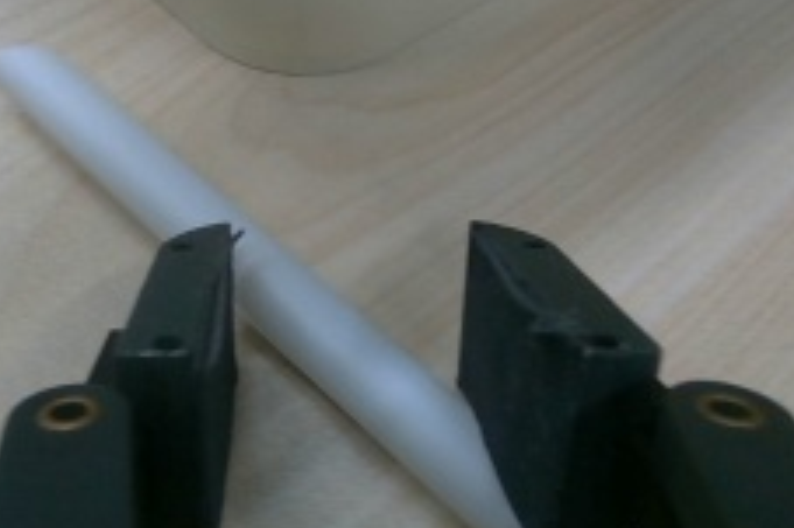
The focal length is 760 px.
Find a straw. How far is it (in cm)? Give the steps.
Pixel: (323, 326)
Endpoints: (300, 373), (357, 311)
Apparent span = sqrt((357 - 300)^2 + (373 - 311)^2) = 84 px
True span ≈ 1.2 cm
Depth = focal length * true span / apparent span = 760 * 1.2 / 84 = 10.9 cm
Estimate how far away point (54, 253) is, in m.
0.121
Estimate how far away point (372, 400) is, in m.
0.104
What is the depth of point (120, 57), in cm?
14.2
